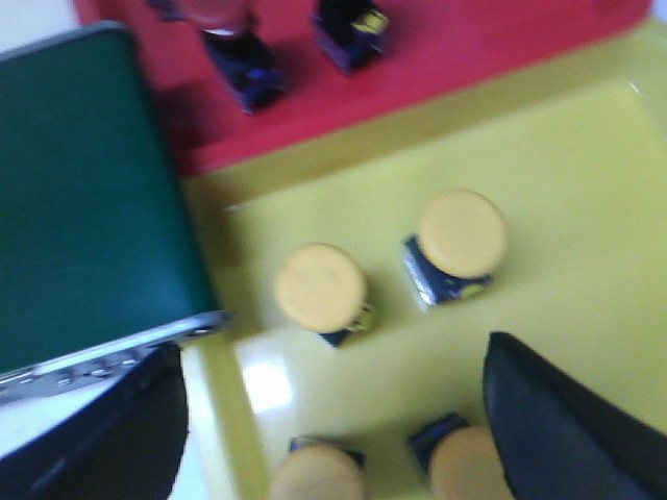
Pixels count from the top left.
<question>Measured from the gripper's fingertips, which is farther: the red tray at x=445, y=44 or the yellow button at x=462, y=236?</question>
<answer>the red tray</answer>
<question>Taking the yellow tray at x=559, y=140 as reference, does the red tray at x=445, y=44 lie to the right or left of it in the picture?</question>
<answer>left</answer>
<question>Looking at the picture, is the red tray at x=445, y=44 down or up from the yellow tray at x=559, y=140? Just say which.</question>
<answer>up</answer>
